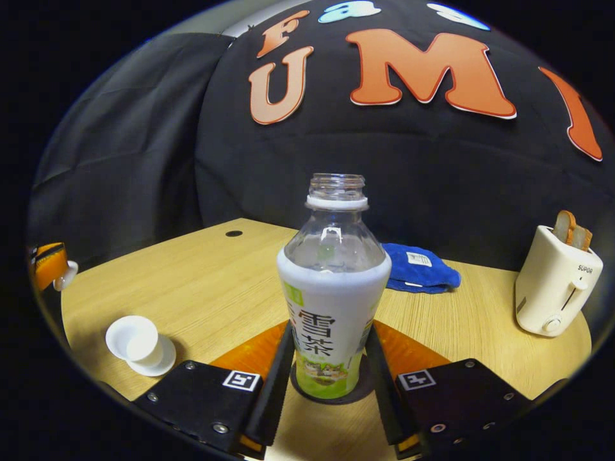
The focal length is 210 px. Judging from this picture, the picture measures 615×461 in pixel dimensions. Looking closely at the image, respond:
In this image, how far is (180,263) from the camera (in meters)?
0.385

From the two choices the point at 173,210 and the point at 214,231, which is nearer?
the point at 214,231

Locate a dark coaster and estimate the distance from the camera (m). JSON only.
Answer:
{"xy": [364, 387], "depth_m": 0.121}

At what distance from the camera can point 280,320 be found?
0.230 m

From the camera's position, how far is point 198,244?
1.619 ft

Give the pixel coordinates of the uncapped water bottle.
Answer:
(332, 301)

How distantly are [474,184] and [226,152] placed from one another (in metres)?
0.684

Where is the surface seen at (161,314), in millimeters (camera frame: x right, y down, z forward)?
(-222, 136, 224)

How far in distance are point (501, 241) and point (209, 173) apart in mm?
892

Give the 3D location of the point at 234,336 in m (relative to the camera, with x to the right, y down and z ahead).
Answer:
(-0.090, 0.139, 0.201)

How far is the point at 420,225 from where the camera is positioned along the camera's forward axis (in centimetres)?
34.5

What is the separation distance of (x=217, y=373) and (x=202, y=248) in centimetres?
45.5

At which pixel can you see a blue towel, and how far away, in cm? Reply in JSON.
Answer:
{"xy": [422, 267], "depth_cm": 28.6}

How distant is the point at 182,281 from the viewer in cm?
31.7

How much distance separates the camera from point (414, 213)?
343 mm

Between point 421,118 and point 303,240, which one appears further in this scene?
point 421,118

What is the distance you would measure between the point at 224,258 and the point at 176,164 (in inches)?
23.41

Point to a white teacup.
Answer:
(137, 342)

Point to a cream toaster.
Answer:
(553, 288)

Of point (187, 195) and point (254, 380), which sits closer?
point (254, 380)

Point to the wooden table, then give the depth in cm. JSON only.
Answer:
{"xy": [191, 282], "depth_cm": 31.6}

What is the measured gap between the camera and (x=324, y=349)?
0.081m

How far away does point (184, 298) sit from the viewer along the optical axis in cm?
26.7
